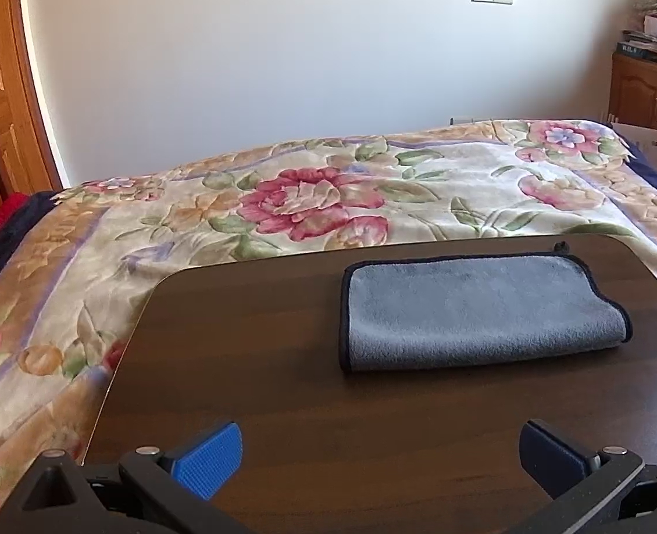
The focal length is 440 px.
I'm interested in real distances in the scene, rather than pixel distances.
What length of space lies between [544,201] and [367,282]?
1.270 ft

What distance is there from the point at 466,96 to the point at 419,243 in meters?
1.303

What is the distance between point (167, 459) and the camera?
3.77 inches

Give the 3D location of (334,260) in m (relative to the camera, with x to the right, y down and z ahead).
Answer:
(0.008, -0.009, 0.556)

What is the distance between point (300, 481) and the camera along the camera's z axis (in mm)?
298

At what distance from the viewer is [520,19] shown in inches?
55.62

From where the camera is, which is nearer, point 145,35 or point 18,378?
point 18,378

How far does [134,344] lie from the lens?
1.530 feet

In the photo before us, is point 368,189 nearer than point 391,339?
No

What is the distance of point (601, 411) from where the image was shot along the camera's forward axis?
11.99 inches

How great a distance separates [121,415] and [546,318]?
436mm

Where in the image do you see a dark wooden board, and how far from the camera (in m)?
(409, 426), 0.329 m

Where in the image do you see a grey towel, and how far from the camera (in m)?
(471, 316), 0.417 m

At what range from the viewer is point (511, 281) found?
0.461 meters

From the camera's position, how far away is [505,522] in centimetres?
24.4

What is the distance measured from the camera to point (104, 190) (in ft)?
2.992

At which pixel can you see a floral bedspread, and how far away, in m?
(320, 200), 0.762 m

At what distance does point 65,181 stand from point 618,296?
2.072m

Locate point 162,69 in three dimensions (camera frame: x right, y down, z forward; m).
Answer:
(-0.682, -0.806, 1.530)
